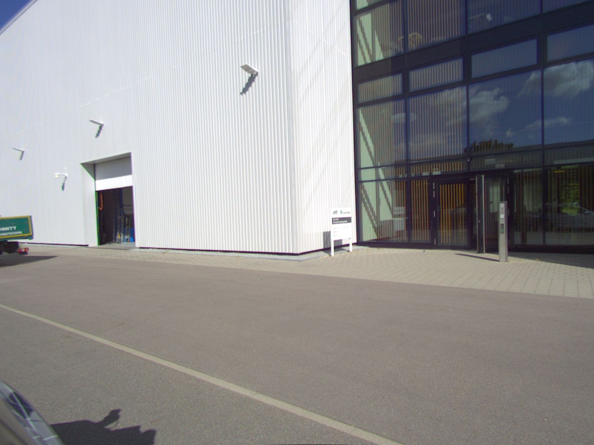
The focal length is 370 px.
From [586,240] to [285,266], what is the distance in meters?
8.45

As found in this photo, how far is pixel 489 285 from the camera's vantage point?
6.53 meters

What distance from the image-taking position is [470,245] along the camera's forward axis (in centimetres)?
1360

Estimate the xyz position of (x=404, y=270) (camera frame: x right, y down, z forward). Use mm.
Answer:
(2519, 1094, 8542)

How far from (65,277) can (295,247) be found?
6.52 m

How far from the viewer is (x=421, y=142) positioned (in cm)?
1281

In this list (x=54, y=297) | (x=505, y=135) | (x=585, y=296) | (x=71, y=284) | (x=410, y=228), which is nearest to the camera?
(x=585, y=296)

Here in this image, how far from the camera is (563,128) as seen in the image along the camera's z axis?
10.3m

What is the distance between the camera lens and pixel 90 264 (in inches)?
511

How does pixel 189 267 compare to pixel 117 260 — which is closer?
pixel 189 267

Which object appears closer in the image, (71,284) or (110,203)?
(71,284)

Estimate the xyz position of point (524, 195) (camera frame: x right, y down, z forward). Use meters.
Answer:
(6.93, -0.79, 10.97)

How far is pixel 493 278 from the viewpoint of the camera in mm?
7156

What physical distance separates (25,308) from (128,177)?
41.3 ft

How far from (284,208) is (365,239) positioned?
4394 millimetres

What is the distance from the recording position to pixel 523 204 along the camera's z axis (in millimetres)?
10996

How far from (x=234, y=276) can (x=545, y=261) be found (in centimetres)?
763

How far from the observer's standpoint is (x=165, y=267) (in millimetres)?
11272

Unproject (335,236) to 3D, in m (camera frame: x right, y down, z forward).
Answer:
(1.24, 0.44, 11.74)

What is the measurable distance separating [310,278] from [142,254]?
948cm

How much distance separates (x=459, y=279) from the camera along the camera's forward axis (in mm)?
7279

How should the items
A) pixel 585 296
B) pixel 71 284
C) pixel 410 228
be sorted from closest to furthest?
1. pixel 585 296
2. pixel 71 284
3. pixel 410 228
